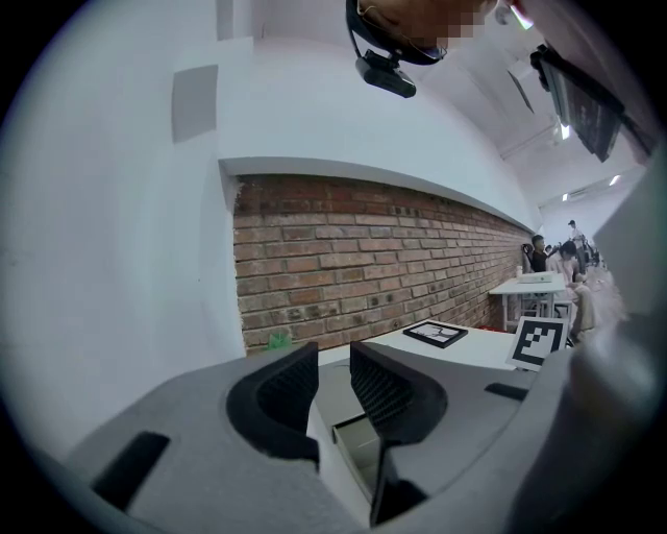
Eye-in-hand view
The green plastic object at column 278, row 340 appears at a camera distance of 16.7 inches.
